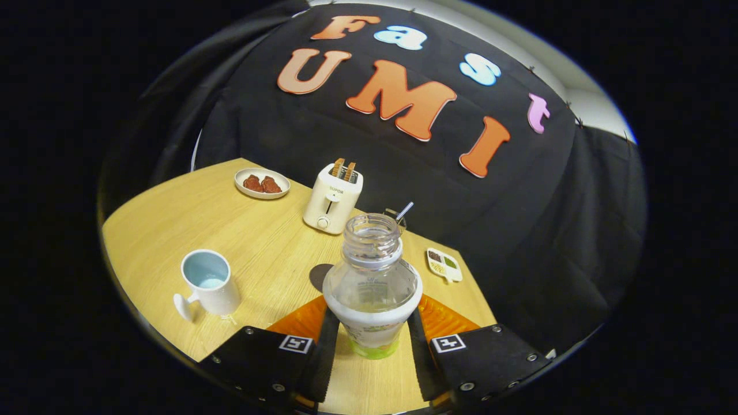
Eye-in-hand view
For the bottle seen at (x=372, y=285) and pixel (x=415, y=88), whose distance to the camera is larger?
A. the bottle seen at (x=372, y=285)
B. pixel (x=415, y=88)
=> B. pixel (x=415, y=88)
What's the camera depth reading for the small divided dish seen at (x=445, y=264)?
A. 8 in
B. 13 in
C. 23 in
=> C. 23 in
Please tell me the depth of the shallow plate seen at (x=261, y=184) as seen from the camera.
A. 39 in
B. 11 in
C. 21 in
D. 6 in
=> C. 21 in
The thin rod seen at (x=405, y=210) or the desk seen at (x=260, y=242), which one's closer?
A. the thin rod
B. the desk
=> B. the desk
How far is the thin rod seen at (x=405, y=210) located from the bottle seen at (x=372, y=285)?
A. 11 in
B. 20 in
C. 6 in
=> B. 20 in
Along the viewing direction, how far away is the white toaster seen at (x=332, y=198)?
A. 35 in
B. 17 in
=> B. 17 in
For my depth test, please say which of pixel (x=380, y=80) and pixel (x=455, y=208) is the farther object.
A. pixel (x=455, y=208)
B. pixel (x=380, y=80)
=> A. pixel (x=455, y=208)
